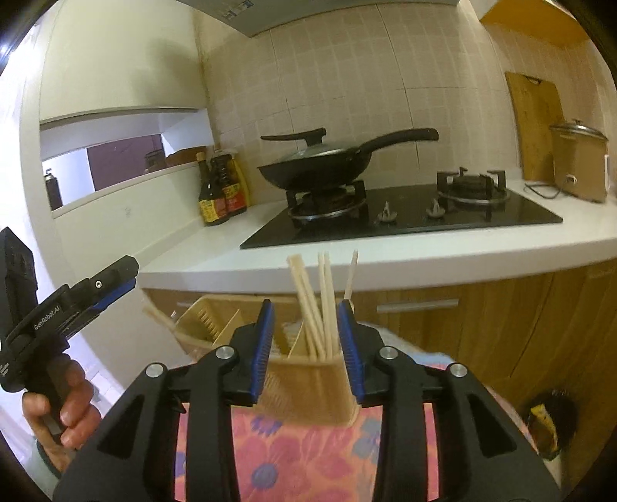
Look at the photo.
Input: Estimate depth: point (x=197, y=205).
Output: It's roughly 82.8 centimetres from the lens.
Input: Need to know if the flowered cloth seen at (x=301, y=448) is further from the camera than point (x=458, y=153). (Y/N)
Output: N
Input: Depth estimate for point (x=230, y=372), please.
Output: It's roughly 7.2 centimetres from the lens.
Input: Which sits further from the lens, point (x=467, y=264) or point (x=258, y=88)?
Output: Farther: point (x=258, y=88)
Input: Quick one: depth of point (x=376, y=238)?
Output: About 40.9 centimetres.
Input: How far is point (x=197, y=205) from the flowered cloth seen at (x=301, y=448)?
Output: approx 84.9 centimetres
Input: Estimate depth: point (x=384, y=127).
Output: It's 74.8 centimetres away.
Input: How long would a straight line from point (x=467, y=264) to point (x=258, y=88) be?
Output: About 95.2 centimetres, straight-line.
